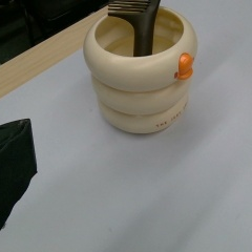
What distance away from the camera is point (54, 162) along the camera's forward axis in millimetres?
242

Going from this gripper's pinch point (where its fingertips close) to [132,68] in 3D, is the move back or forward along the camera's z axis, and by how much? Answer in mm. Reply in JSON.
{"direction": "forward", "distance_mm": 68}

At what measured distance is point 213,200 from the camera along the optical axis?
0.674ft

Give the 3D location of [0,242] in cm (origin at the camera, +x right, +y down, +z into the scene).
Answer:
(-11.1, 10.2, 20.1)

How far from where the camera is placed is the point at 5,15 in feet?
5.745

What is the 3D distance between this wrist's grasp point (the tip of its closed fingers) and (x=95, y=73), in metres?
0.105

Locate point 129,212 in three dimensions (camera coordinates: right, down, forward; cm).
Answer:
(0.3, 7.8, 20.6)

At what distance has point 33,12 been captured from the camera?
0.949 meters

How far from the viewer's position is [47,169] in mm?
238

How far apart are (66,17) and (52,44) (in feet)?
2.001

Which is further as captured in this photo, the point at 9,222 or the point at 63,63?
the point at 63,63

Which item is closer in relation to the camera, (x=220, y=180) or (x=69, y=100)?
(x=220, y=180)

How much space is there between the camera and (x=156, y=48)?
0.256 metres

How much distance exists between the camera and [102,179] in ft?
0.744

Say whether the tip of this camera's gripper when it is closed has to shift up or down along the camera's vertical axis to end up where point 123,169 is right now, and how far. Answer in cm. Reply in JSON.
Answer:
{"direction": "down", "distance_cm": 4.2}

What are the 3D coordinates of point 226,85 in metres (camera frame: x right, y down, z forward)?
(0.126, -0.051, 0.282)

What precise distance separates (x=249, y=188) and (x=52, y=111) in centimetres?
23.1

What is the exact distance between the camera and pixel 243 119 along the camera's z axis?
25.2cm

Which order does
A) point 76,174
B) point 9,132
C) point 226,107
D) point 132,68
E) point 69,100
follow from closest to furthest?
point 9,132 < point 132,68 < point 76,174 < point 226,107 < point 69,100

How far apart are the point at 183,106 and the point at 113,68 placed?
9.5 cm

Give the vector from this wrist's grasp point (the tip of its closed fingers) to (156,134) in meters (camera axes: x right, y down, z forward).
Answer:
(0.021, 0.007, 0.140)

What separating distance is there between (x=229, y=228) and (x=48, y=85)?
0.878 ft

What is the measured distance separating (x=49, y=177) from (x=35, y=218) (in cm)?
4.1

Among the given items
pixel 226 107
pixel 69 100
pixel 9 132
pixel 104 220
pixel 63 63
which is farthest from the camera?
pixel 63 63

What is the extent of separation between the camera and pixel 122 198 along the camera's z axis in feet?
0.704

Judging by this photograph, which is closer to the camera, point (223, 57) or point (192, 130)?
point (192, 130)

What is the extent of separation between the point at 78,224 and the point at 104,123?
0.366 ft
